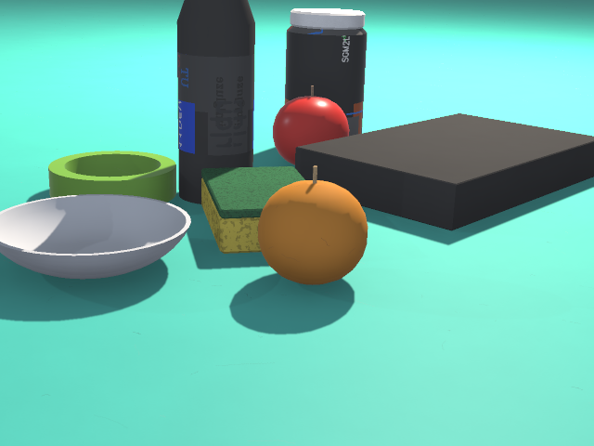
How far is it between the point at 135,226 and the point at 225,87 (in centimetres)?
13.5

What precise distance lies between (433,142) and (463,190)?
133mm

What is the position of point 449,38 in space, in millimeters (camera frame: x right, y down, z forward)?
(369, -445, 2073)

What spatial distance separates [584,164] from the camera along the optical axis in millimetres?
775

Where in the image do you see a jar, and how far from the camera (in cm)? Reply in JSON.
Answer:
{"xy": [328, 59], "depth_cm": 81.6}

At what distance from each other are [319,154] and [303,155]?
0.058 feet

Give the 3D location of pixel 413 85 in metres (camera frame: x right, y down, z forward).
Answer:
(0.178, -0.209, 1.313)

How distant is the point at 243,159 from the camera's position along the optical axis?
2.209 feet

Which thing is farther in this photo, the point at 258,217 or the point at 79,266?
the point at 258,217

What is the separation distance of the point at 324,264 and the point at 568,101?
83.4cm

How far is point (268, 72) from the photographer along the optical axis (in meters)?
1.411

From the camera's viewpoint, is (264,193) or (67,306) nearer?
(67,306)

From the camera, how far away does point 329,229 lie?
487mm

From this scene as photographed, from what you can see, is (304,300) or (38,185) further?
(38,185)

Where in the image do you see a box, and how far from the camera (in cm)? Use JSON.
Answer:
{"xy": [450, 166], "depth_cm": 66.8}

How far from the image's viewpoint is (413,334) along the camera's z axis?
45.6cm

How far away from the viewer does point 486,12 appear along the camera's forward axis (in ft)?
10.072

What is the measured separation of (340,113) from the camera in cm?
77.5

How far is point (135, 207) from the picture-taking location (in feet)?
1.930
